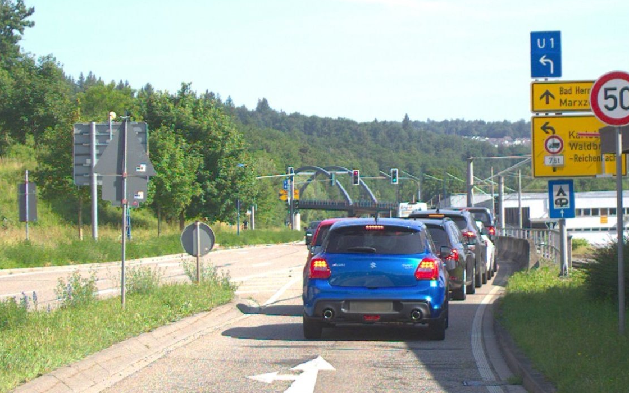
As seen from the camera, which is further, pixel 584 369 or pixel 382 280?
pixel 382 280

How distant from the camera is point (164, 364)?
61.1 feet

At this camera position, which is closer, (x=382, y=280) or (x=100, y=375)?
(x=100, y=375)

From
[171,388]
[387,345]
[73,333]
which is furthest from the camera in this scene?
[387,345]

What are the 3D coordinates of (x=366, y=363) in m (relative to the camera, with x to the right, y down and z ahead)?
(0.51, 1.64, 18.96)

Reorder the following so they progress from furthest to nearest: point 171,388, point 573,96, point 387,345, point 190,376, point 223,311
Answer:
1. point 573,96
2. point 223,311
3. point 387,345
4. point 190,376
5. point 171,388

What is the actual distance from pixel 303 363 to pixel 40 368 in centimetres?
425

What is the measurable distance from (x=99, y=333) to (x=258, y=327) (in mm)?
5170

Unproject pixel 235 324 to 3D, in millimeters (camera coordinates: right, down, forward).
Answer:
(-1040, 1666, 25213)

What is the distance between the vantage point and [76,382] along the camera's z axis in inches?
609

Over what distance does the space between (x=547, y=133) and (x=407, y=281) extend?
1404 centimetres

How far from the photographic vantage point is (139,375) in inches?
671

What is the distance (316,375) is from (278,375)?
35 cm

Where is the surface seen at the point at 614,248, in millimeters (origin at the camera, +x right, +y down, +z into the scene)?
(4443, 761, 28564)

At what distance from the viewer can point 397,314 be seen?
2286 cm

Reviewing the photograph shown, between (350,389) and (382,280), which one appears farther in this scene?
(382,280)

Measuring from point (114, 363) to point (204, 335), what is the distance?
17.9 ft

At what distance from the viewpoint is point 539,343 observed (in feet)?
63.5

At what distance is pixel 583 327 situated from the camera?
2197 centimetres

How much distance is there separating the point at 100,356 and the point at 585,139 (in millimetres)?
20553

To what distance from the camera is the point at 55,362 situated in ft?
51.7

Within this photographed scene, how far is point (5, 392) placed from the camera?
44.8 ft

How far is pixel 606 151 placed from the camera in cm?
3657
